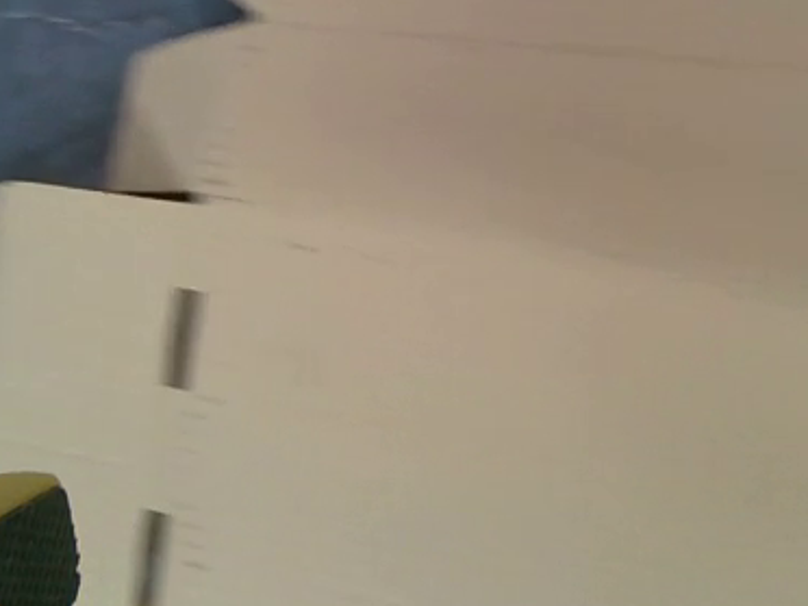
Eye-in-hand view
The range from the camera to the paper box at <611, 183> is 17 cm.
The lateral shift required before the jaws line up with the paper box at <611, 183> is 3 cm right.
